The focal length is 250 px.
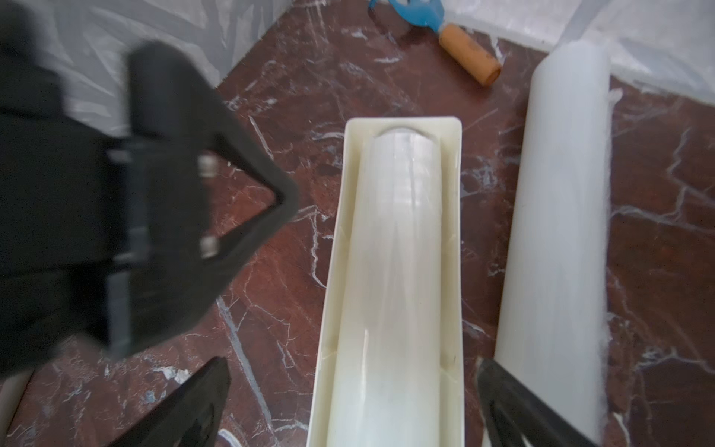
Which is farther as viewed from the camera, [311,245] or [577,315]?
[311,245]

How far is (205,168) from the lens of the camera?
69mm

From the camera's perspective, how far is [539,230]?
181 mm

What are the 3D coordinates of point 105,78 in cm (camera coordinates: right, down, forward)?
(-28.8, -16.3, 29.7)

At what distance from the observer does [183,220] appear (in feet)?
0.205

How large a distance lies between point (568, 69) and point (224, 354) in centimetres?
38.2

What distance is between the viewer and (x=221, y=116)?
0.076 m

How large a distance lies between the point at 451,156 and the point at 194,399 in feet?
0.640

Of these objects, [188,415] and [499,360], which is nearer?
[188,415]

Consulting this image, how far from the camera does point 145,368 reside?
23.6 cm

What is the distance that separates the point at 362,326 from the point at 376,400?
0.115 ft

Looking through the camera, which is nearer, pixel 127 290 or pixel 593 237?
pixel 127 290

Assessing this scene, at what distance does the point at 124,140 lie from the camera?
0.184ft

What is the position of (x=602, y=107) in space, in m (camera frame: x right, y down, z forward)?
(0.197, -0.085, 0.195)

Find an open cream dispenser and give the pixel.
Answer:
[332,270]

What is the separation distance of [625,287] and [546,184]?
0.100 m

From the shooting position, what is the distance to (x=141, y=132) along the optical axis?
0.059m

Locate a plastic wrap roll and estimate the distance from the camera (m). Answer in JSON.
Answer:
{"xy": [390, 270], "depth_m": 0.151}

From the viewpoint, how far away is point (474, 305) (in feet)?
0.684
